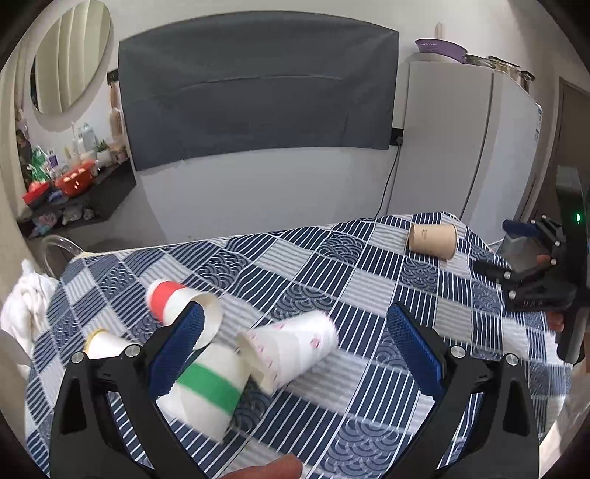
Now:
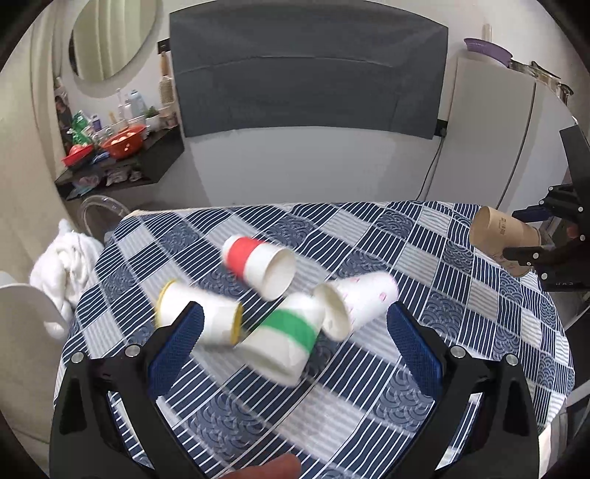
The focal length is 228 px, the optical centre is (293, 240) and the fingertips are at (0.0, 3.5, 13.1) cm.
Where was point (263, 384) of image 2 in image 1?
[195, 438]
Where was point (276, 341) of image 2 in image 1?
[191, 403]
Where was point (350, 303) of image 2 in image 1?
[269, 357]
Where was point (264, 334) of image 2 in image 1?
[178, 393]
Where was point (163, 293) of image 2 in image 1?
[89, 343]
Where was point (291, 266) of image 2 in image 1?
[216, 311]
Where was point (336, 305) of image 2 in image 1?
[256, 358]
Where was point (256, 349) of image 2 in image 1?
[169, 411]
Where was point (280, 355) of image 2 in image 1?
[196, 419]
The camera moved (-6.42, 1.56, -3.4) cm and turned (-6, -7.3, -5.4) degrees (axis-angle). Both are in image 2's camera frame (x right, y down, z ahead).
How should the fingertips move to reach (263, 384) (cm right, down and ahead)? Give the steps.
In image 1: (195, 438)
Lens distortion: too large to triangulate
Depth by eye: about 21.8 cm
Right of the camera: about -3.5 cm
Down from the camera: about 16.4 cm
From the fingertips = (right, down, depth) - fingertips = (-3.5, 16.4, 21.8) - (0.0, 3.5, 13.1) = (-3.5, 12.9, 8.7) cm
Between the fingers? no
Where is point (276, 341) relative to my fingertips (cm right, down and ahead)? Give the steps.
In image 1: (191, 403)
Lens distortion: too large to triangulate
Depth by eye: about 19.3 cm
Right of the camera: about -1.6 cm
Down from the camera: about 9.3 cm
From the fingertips = (right, down, depth) - fingertips = (-1.6, 9.3, 19.3) - (0.0, 3.5, 13.1) = (-1.6, 5.8, 6.2) cm
Between the fingers? no
